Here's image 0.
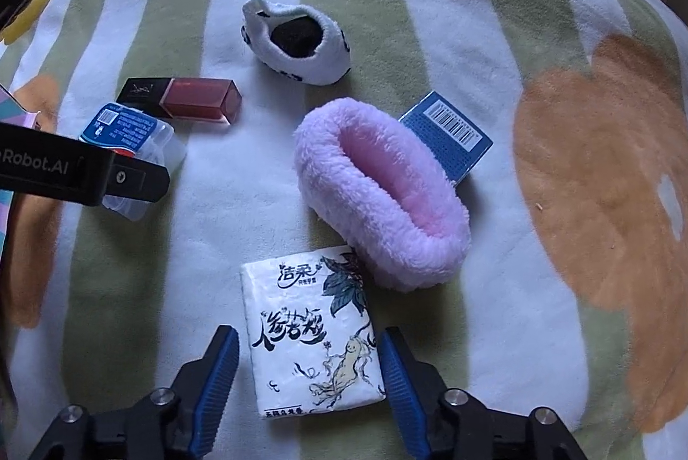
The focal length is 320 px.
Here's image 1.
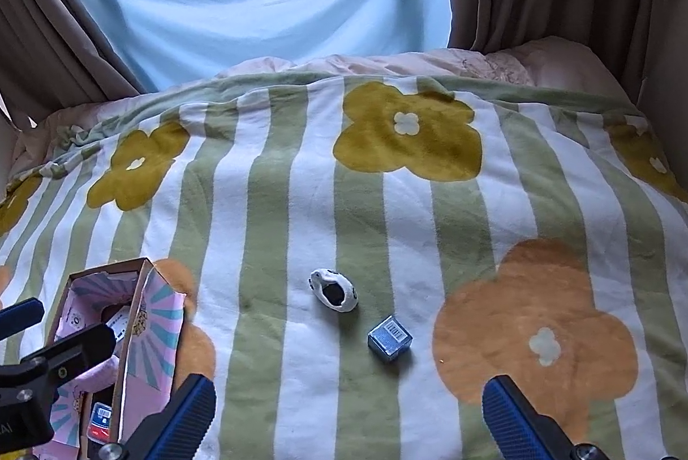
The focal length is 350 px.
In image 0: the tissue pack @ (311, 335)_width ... 4.2 cm
